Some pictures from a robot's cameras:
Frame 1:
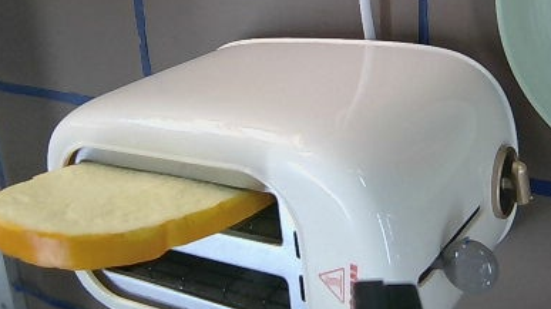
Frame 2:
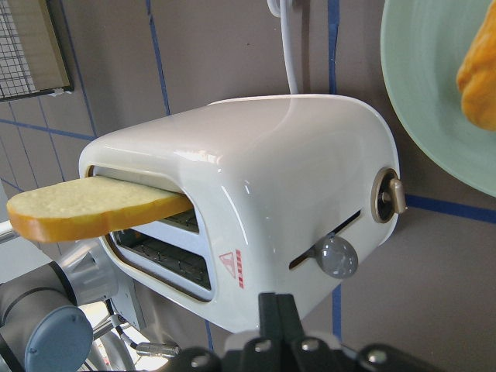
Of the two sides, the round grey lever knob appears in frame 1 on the right.
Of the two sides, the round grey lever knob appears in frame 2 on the right.
